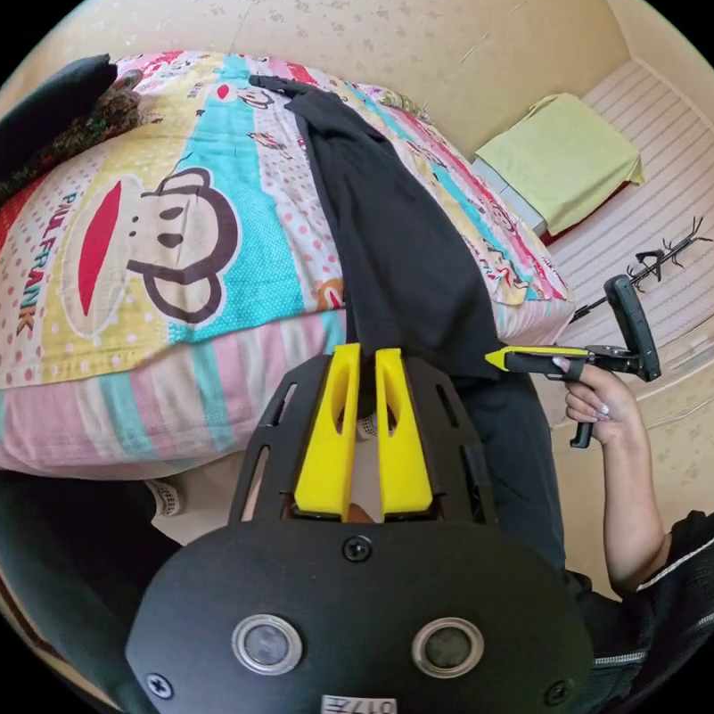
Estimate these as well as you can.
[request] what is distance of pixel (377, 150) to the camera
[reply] Its depth is about 43.6 cm.
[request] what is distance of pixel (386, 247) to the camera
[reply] Its depth is about 33.0 cm.
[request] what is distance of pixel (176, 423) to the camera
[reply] Its depth is about 17.7 cm.
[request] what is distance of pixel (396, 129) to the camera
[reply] Its depth is about 78.9 cm.
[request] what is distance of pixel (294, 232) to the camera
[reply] Its depth is about 24.6 cm.
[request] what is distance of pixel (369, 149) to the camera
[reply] Its depth is about 43.4 cm.
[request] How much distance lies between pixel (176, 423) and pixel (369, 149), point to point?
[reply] ~59.3 cm
